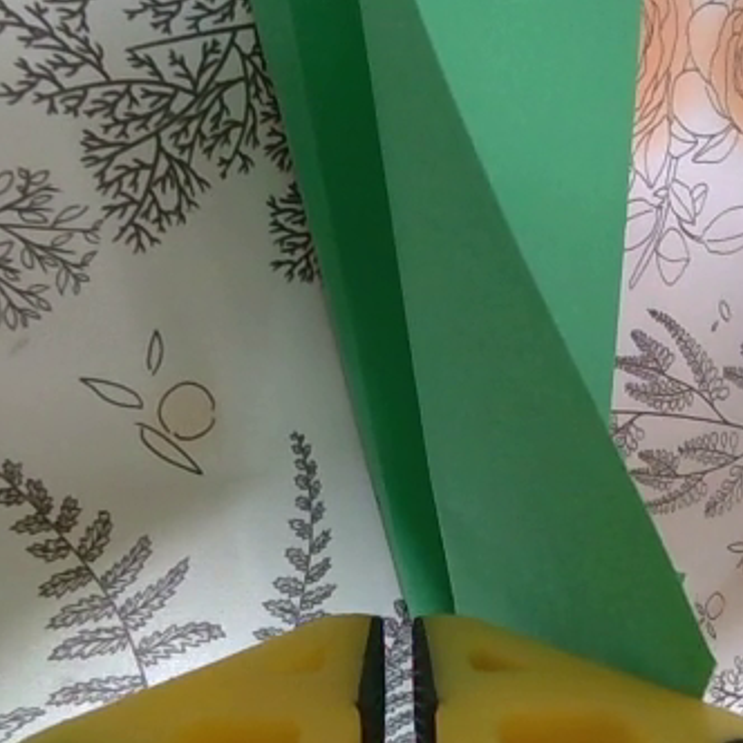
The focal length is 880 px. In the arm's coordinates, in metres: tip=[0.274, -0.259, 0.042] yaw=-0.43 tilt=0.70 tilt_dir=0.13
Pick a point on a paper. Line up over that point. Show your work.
Paper: pixel (477, 220)
Spot straight below the gripper: (276, 573)
Gap right in the picture: about 0.002 m
Gap up in the picture: about 0.046 m
Picture right, in the arm's axes = (cos(yaw), sin(yaw)) = (cos(-0.43), sin(-0.43)) = (0.909, -0.417)
Picture up, in the arm's axes = (-sin(yaw), cos(yaw)) = (0.417, 0.909)
Move = gap right * picture right + gap up * picture up = 0.002 * (0.909, -0.417) + 0.046 * (0.417, 0.909) = (0.021, 0.041) m
New position = tip + move = (0.274, -0.259) + (0.021, 0.041) = (0.295, -0.218) m
Distance to move = sqrt(0.021^2 + 0.041^2) = 0.046 m
Lined up already (within 0.02 m)? 0.046 >= 0.02, so no
